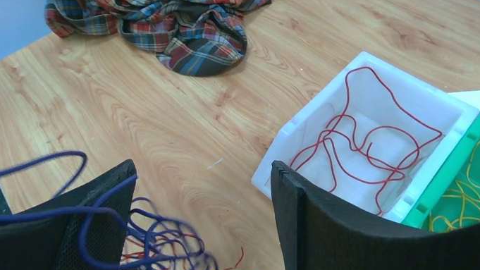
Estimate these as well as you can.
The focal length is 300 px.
[request] To keep a napkin apart from the crumpled plaid shirt at pixel x=167, y=4, which side of the photo, right or left, should it be placed on?
[reply] Right
[request] After turning this image 90 degrees to the right, is the crumpled plaid shirt at pixel x=167, y=4 in the top or bottom half?
[reply] Top
